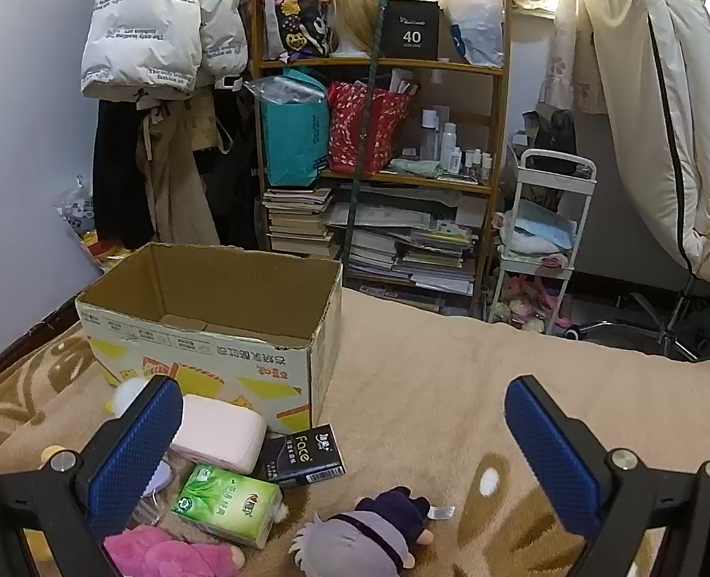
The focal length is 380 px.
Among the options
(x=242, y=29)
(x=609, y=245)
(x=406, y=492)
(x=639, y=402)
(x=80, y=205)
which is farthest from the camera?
(x=609, y=245)

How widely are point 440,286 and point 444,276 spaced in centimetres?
3.3

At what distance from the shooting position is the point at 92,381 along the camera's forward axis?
36.1 cm

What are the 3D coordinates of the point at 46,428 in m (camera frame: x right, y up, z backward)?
(-0.330, -0.158, -0.290)

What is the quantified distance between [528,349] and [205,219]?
3.216ft

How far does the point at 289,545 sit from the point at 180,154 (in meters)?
1.051

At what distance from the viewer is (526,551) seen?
0.754 ft

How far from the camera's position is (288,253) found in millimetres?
1311

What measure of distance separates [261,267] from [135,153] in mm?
789

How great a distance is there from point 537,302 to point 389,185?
57.4 cm

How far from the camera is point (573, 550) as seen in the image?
0.221 meters

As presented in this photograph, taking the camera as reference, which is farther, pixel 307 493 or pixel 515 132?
pixel 515 132

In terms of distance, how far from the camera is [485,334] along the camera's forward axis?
467 mm

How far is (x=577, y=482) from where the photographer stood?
0.064 metres

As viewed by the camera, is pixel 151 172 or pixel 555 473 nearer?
pixel 555 473

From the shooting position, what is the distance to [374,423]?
0.350 meters

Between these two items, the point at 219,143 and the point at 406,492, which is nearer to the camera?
the point at 406,492

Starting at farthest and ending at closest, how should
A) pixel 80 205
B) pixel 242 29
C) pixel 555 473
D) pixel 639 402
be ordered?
pixel 80 205 → pixel 242 29 → pixel 639 402 → pixel 555 473

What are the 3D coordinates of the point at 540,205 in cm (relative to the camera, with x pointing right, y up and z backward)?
(54.5, 23.8, -100.7)

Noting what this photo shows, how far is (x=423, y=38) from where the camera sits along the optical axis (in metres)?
0.801

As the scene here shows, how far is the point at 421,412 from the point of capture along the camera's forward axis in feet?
1.184

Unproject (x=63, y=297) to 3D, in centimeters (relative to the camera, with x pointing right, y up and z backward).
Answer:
(-100.7, -4.5, -103.9)

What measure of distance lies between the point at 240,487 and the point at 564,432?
25.6 cm
